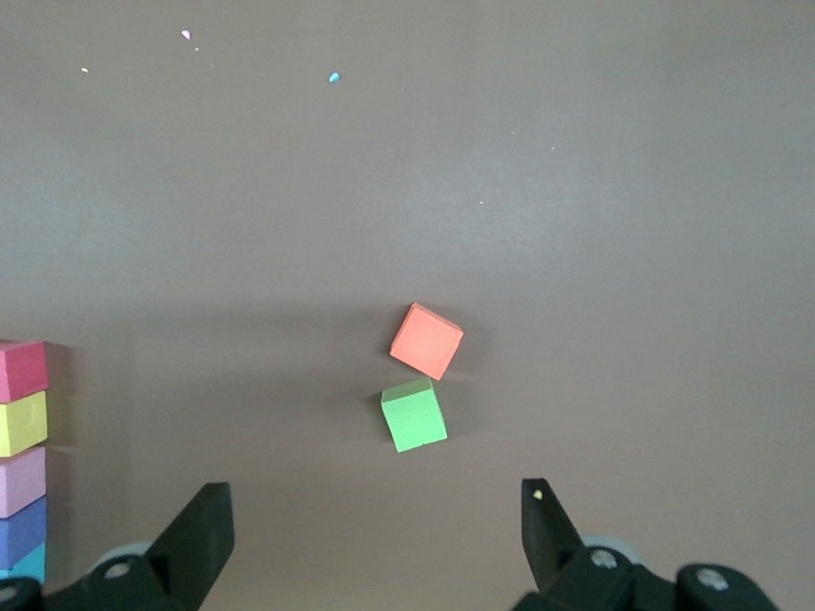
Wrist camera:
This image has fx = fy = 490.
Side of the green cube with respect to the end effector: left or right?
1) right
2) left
1
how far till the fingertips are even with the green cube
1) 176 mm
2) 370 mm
2
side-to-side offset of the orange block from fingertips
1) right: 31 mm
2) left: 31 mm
1
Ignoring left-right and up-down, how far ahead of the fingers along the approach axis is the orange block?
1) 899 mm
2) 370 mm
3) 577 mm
2
